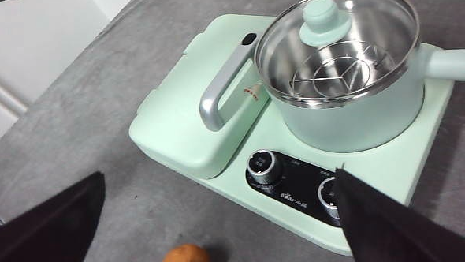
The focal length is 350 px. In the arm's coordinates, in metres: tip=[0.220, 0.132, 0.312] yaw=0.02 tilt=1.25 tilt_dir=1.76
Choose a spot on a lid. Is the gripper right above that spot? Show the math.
Lid: at (340, 62)
Spot straight below the gripper: below the picture
Offset right in the picture ≈ 0.061 m
Offset up in the picture ≈ 0.253 m
Picture right, in the arm's axes = (cos(yaw), sin(yaw)) = (cos(0.02), sin(0.02)) = (1.000, 0.020)
Picture up, in the arm's axes = (-sin(yaw), cos(yaw)) = (-0.020, 1.000)
Move = offset right × picture right + offset up × picture up = 0.061 × (1.000, 0.020) + 0.253 × (-0.020, 1.000) = (0.056, 0.254) m
Target = tip + move = (0.220, 0.132) + (0.056, 0.254) = (0.276, 0.386) m
Length of the move = √(0.056² + 0.254²) = 0.260 m
Lined up (within 0.02 m)? 0.260 ≥ 0.02, so no
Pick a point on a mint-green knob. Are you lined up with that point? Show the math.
Mint-green knob: at (327, 24)
Spot straight below the gripper: below the picture
Offset right in the picture ≈ 0.059 m
Offset up in the picture ≈ 0.214 m
Picture right, in the arm's axes = (cos(yaw), sin(yaw)) = (cos(0.02), sin(0.02)) = (1.000, 0.020)
Picture up, in the arm's axes = (-sin(yaw), cos(yaw)) = (-0.020, 1.000)
Move = offset right × picture right + offset up × picture up = 0.059 × (1.000, 0.020) + 0.214 × (-0.020, 1.000) = (0.055, 0.215) m
Target = tip + move = (0.220, 0.132) + (0.055, 0.215) = (0.275, 0.347) m
Length of the move = √(0.055² + 0.215²) = 0.222 m
Lined up (within 0.02 m)? 0.222 ≥ 0.02, so no
